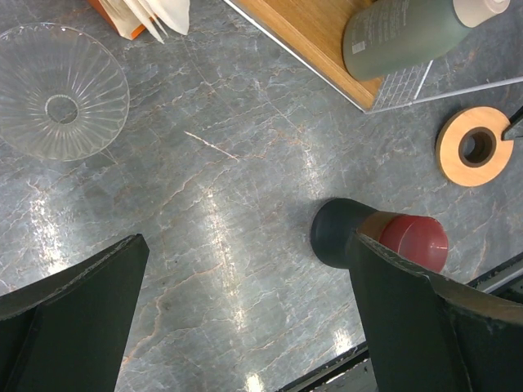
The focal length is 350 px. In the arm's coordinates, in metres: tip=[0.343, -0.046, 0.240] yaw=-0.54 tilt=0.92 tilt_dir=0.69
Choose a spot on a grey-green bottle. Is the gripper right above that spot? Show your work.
Grey-green bottle: pixel (404, 32)
Spot straight below the gripper: (155, 208)
Offset right in the picture ≈ 0.224 m
Offset up in the picture ≈ 0.175 m
Picture right, in the arm's axes = (cos(yaw), sin(yaw)) = (cos(-0.54), sin(-0.54)) = (0.858, -0.514)
Picture up, in the arm's axes = (-sin(yaw), cos(yaw)) = (0.514, 0.858)
Move = offset right × picture right + offset up × picture up = 0.224 × (0.858, -0.514) + 0.175 × (0.514, 0.858) = (0.282, 0.035) m
Target = tip + move = (0.343, -0.046) + (0.282, 0.035) = (0.625, -0.011) m
Length of the move = √(0.282² + 0.035²) = 0.284 m
Lined up (within 0.02 m)? 0.284 ≥ 0.02, so no
